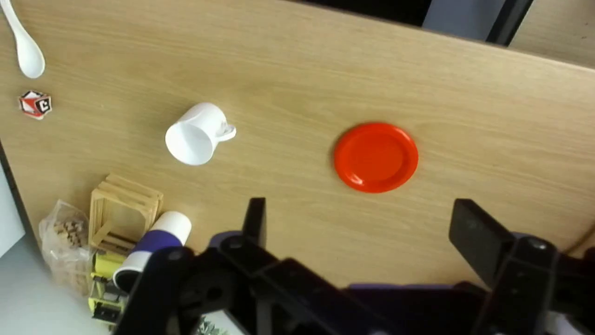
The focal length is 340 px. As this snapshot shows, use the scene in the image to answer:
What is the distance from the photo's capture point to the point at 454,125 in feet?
1.712

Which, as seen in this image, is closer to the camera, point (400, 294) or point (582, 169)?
point (400, 294)

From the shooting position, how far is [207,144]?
51.9cm

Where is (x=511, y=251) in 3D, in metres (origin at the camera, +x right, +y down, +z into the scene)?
(0.070, 0.027, 0.111)

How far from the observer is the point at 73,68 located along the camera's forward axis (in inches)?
21.30

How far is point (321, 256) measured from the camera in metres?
0.720

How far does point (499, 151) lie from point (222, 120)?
44.0 centimetres

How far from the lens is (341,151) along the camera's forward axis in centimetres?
56.0

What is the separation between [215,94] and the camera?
536 mm

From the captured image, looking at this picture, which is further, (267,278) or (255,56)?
(255,56)

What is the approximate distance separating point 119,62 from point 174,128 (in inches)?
5.57

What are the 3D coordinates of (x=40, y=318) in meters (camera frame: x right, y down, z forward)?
(-0.649, 0.377, 0.862)

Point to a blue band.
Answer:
[158,241]

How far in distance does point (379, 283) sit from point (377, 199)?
23.6 centimetres

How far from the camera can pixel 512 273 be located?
93mm

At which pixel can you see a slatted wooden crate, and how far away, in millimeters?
(131, 192), 649 millimeters

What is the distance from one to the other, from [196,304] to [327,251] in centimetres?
61.7

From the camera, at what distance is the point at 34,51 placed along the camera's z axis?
1.724 feet

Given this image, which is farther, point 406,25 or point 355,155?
point 355,155
